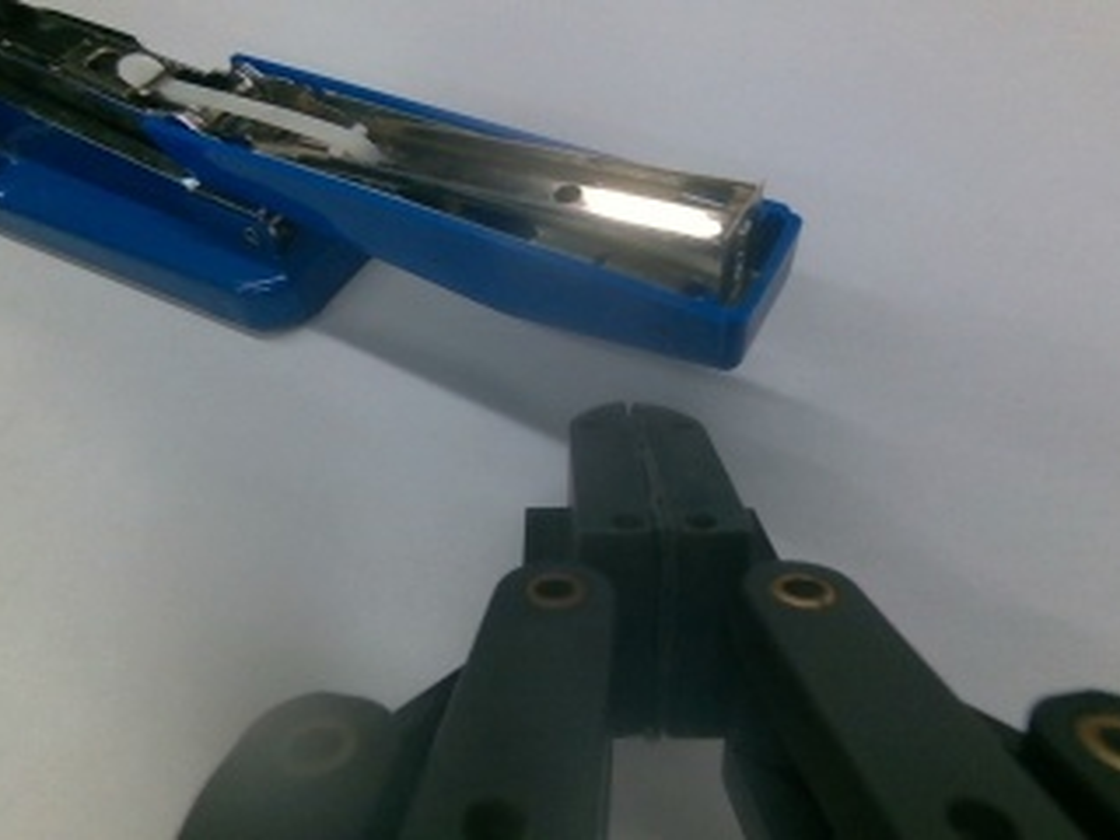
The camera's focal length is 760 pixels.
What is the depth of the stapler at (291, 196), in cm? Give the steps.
Physical size: about 4.7 cm
Endpoints: (258, 329), (321, 78)
Apparent size = sqrt((321 - 258)^2 + (329 - 78)^2) = 259 px
Depth = focal length * physical size / apparent size = 760 * 4.7 / 259 = 13.8 cm
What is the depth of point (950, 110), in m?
0.177
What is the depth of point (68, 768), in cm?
10.5
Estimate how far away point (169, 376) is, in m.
0.143
